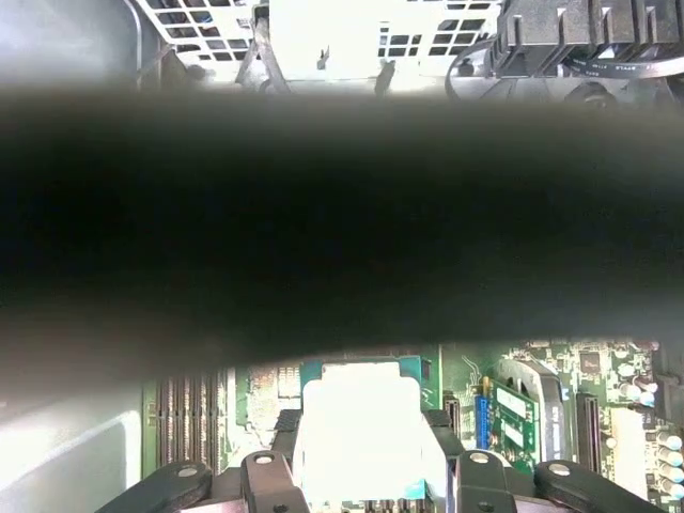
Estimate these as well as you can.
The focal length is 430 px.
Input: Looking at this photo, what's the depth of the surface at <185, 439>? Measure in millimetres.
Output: Looks like 254 mm.
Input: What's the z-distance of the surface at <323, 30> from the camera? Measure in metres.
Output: 0.186 m, roughly.
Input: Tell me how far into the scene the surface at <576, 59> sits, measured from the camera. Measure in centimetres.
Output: Maybe 20.3 cm.
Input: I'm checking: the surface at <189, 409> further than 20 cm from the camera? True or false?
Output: true
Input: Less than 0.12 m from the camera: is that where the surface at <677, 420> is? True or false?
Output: false
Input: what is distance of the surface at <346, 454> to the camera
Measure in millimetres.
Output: Close to 206 mm.
